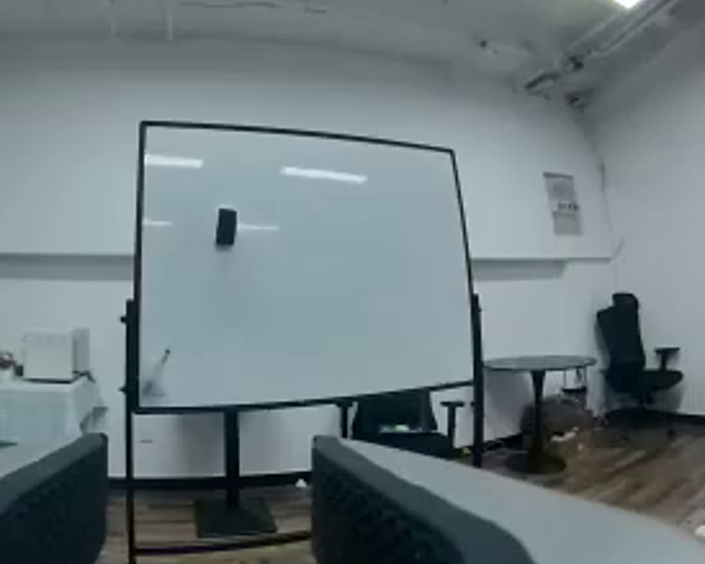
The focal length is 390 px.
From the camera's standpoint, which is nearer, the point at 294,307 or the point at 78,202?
the point at 294,307

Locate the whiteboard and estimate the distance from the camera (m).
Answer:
(292,266), 1.243 m

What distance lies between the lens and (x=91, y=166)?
2.00 metres

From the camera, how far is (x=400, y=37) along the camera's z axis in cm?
289.1

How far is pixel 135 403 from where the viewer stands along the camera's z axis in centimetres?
96.7

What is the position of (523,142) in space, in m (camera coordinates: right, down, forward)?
(1.598, -1.200, 3.540)

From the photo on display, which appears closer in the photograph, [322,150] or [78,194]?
[322,150]

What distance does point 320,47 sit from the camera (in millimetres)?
2806

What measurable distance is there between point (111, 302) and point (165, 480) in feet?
3.93

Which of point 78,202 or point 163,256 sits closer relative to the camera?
point 163,256

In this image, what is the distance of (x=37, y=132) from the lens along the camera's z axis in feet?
6.06

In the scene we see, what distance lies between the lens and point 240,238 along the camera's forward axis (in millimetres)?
1170

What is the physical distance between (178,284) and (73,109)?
1956mm

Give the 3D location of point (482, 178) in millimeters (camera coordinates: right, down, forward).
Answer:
(1081, -809, 3258)

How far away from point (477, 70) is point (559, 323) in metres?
2.29

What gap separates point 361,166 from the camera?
4.653ft

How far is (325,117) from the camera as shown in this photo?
273.5 centimetres

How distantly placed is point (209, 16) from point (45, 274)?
2.12 metres
